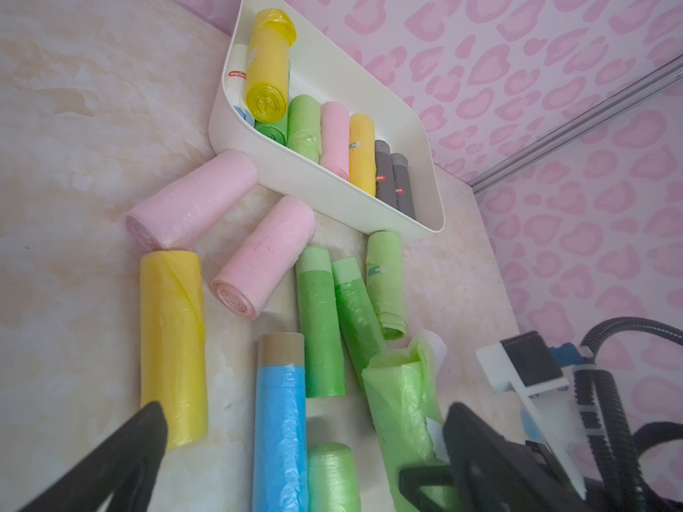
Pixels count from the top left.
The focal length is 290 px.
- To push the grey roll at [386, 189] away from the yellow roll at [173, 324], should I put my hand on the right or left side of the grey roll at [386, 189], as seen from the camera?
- Left.
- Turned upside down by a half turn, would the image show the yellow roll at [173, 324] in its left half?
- No.
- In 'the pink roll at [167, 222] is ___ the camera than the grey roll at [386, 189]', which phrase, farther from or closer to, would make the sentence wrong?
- Farther from.
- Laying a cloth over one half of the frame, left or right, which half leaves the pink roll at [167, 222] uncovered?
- Right.
